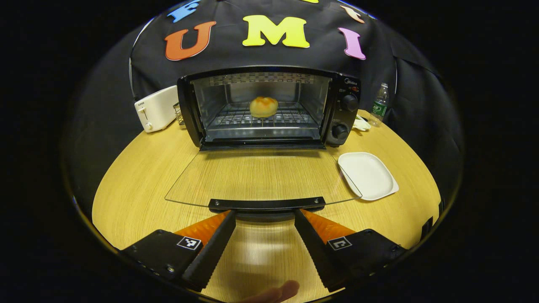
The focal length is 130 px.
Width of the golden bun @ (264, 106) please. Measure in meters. 0.063 m
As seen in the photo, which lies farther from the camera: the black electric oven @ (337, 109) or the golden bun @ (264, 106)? the golden bun
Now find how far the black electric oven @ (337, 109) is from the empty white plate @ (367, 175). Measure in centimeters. 15.5 cm
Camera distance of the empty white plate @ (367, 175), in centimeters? 20.9 cm
